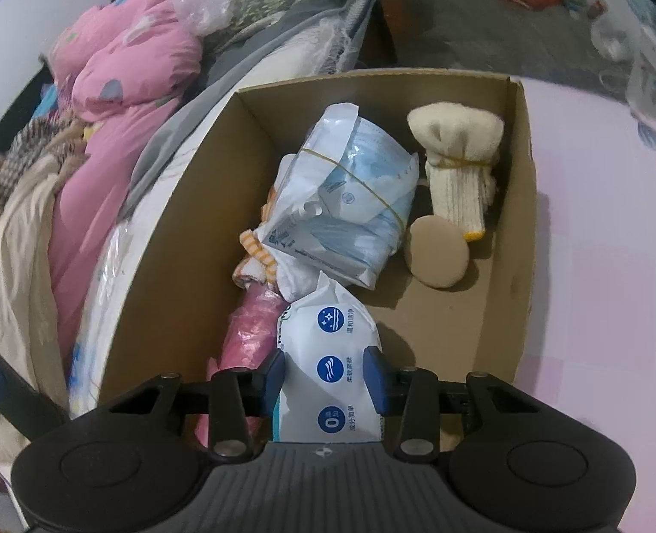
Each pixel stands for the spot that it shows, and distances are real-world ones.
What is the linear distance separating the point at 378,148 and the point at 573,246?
17.1 centimetres

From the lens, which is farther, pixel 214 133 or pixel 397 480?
pixel 214 133

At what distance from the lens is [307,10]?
0.390 m

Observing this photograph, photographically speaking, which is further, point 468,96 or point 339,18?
point 339,18

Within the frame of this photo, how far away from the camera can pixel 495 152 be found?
17.4 centimetres

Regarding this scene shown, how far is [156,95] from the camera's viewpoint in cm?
38.8

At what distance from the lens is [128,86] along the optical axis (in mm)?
365

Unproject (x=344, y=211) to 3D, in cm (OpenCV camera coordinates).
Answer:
(1.0, -3.3, 19.0)

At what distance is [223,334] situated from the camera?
25.6cm

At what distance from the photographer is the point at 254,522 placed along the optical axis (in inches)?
1.48

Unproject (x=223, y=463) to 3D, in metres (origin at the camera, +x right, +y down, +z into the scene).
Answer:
(-0.021, 0.040, 0.054)

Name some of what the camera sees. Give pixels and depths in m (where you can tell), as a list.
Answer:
- orange striped cloth (257, 252)
- white wipes pack (326, 350): 0.147 m
- pink plastic-wrapped roll (249, 328): 0.212 m
- tan round puff (437, 253): 0.207 m
- cardboard box (172, 226): 0.200 m

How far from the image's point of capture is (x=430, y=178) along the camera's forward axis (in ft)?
0.680

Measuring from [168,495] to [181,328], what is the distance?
0.192m

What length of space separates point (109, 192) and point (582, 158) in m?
0.501

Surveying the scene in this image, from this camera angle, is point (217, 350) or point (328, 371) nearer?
point (328, 371)

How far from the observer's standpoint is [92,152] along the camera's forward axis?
32.0cm

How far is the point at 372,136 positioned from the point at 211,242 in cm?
14.1
